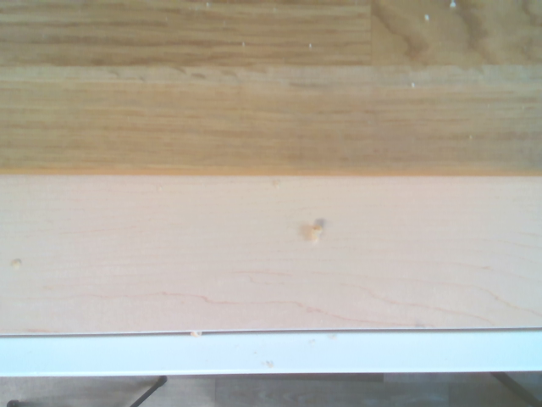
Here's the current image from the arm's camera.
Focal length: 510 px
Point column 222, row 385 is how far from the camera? 61 cm
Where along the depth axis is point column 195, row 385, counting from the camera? 61 cm
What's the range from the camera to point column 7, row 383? 62 cm
